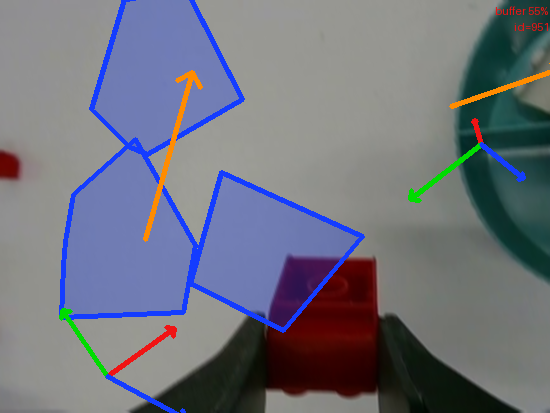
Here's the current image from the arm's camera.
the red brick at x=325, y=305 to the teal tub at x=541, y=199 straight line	167 mm.
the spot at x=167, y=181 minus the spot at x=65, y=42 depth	-65 mm.
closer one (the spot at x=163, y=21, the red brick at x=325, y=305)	The red brick at x=325, y=305.
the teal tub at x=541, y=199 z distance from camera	247 mm.
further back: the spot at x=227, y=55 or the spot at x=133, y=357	The spot at x=133, y=357.
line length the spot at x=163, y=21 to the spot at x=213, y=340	262 mm.
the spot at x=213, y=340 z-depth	407 mm.
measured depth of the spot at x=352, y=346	131 mm.
